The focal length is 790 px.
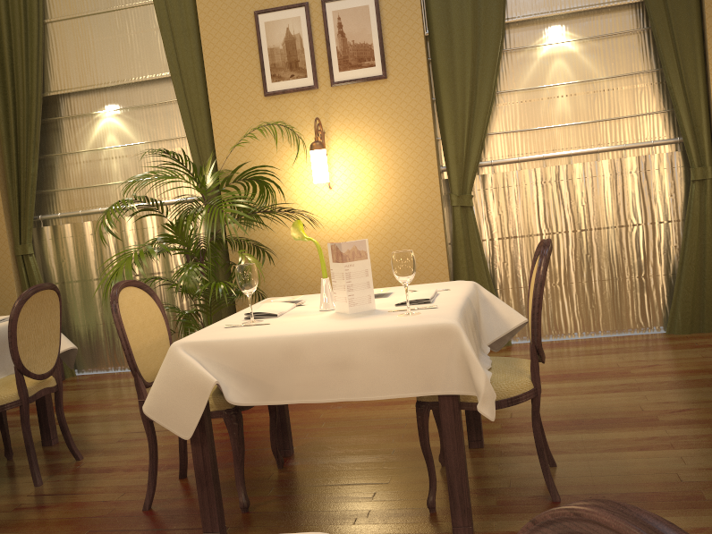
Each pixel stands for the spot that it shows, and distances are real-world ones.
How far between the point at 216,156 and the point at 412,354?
3756 millimetres

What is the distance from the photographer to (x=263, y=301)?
3537 mm

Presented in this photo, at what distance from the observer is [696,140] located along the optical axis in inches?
211

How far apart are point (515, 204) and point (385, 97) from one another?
1216 millimetres

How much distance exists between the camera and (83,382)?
20.4 feet

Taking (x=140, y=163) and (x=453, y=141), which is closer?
(x=453, y=141)

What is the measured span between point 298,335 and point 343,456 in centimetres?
120

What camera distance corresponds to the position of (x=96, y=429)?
4.71 metres

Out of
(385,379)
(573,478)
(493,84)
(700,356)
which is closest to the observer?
(385,379)

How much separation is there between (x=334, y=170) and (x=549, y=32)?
1807 mm

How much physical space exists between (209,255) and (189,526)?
103 inches

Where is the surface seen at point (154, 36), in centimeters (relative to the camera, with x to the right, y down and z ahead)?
(-156, -178, 612)

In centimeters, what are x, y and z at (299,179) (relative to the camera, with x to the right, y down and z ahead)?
(-42, -65, 588)

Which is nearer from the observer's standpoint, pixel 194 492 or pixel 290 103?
pixel 194 492

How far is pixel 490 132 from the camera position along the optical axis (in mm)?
5802

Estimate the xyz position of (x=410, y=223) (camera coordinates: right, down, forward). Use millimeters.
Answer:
(392, -317, 5755)

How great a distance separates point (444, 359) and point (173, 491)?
1554mm

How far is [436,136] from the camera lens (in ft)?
19.0

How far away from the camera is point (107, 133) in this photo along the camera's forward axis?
640 centimetres

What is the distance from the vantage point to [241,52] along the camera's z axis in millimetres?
5867

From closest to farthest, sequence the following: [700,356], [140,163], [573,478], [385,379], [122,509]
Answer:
[385,379], [573,478], [122,509], [700,356], [140,163]

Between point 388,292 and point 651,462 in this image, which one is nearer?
point 651,462

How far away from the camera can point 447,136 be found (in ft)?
18.6
